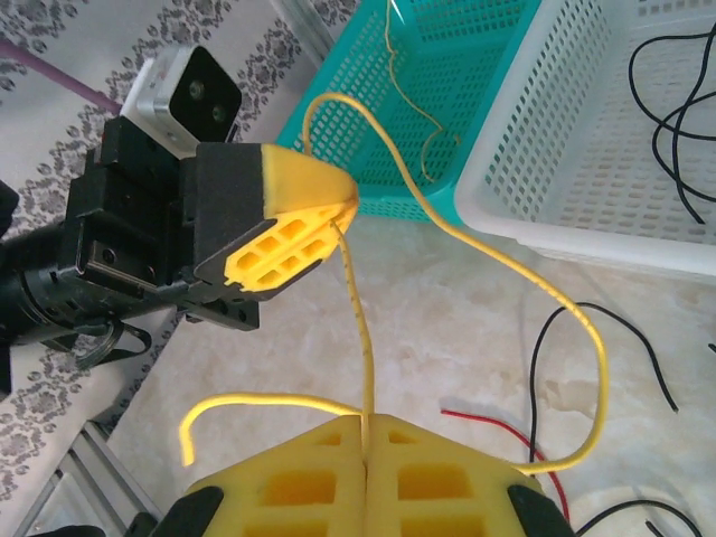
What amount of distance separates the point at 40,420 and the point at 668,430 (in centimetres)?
71.7

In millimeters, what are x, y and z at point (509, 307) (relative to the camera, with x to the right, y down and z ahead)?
(132, 30, 385)

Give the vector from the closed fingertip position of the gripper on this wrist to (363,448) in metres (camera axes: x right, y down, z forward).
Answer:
(0.000, -0.005, -0.018)

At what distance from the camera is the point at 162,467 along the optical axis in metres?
0.51

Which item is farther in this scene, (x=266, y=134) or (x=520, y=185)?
(x=266, y=134)

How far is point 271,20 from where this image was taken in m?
0.73

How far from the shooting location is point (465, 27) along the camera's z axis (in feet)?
1.87

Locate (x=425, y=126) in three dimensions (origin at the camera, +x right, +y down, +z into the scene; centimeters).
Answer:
(8.4, -18.3, 55.1)

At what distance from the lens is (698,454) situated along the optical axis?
0.27 metres

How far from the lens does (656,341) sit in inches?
12.37

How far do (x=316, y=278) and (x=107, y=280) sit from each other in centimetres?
37.0

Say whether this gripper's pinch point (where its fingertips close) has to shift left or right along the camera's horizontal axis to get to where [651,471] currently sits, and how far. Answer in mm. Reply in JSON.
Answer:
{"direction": "right", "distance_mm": 189}

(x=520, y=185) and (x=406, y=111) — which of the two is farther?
(x=406, y=111)

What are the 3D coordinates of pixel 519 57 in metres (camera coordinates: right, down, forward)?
(0.138, -0.185, 0.373)

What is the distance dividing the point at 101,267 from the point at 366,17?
0.54 metres

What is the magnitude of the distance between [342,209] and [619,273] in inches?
10.82

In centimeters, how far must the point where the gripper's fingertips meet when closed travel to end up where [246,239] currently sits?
9.7

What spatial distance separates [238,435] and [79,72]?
493 millimetres

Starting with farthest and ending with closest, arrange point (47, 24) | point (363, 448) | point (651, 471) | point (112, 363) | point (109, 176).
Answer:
point (112, 363)
point (47, 24)
point (651, 471)
point (109, 176)
point (363, 448)

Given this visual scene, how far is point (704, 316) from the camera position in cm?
30.6

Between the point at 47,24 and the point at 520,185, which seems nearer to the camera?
the point at 520,185

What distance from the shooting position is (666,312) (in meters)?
0.32

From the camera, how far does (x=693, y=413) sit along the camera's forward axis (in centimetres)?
28.4

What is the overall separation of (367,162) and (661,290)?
36.6 cm

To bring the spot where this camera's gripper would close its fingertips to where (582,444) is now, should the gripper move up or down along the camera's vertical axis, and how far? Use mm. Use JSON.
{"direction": "down", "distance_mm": 86}

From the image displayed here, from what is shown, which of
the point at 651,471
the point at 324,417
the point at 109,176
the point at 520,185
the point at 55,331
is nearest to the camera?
the point at 109,176

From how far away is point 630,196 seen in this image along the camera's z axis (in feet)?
1.21
